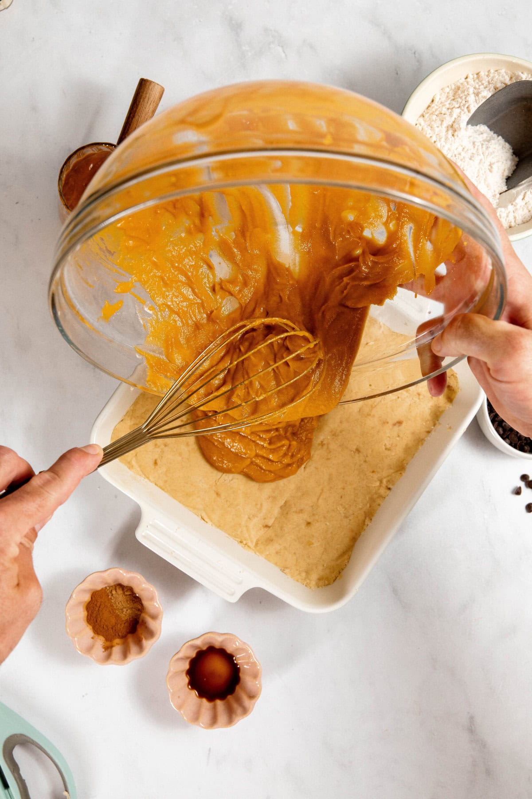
How wide do my fingers need to spread to hold the pink fluted bowl @ (123, 644)? Tell me briefly.
roughly 6.1 cm
How wide do my fingers need to spread to hold the metal whisk @ (238, 392)? Tell me briefly.
roughly 5.4 cm
Need to know how long the baking dish handle @ (193, 555) is before moving on. Tell me briefly.
Approximately 7.8 cm.
For this image, determine the depth of the metal whisk @ (238, 392). Tell me briefly.
Approximately 48.2 cm.
